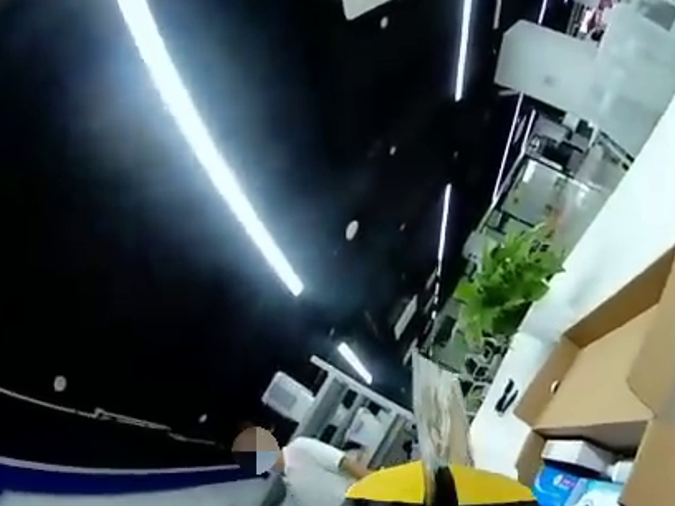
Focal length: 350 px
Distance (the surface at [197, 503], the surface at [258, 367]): 163.8 cm
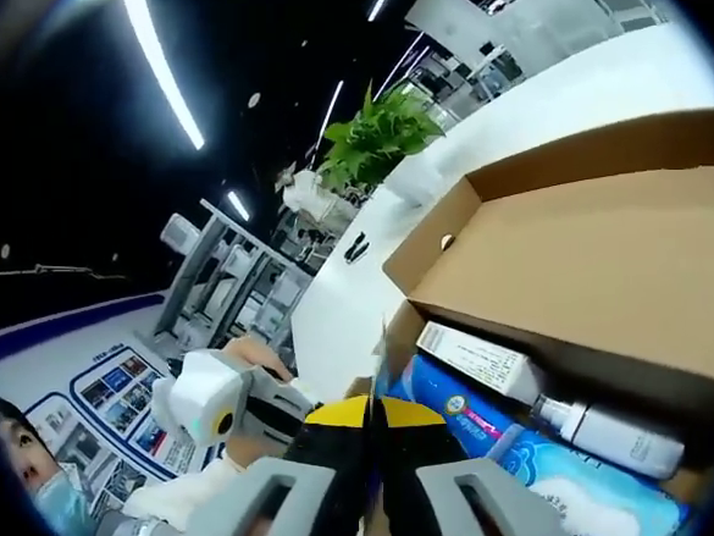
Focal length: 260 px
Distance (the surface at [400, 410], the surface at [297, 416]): 15.2 cm
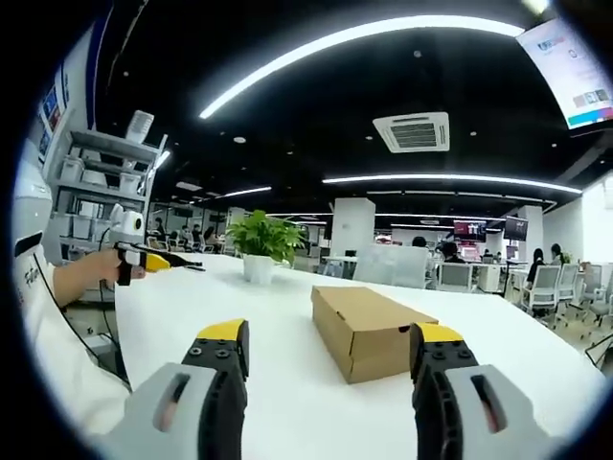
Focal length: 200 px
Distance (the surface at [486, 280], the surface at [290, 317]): 559.3 cm
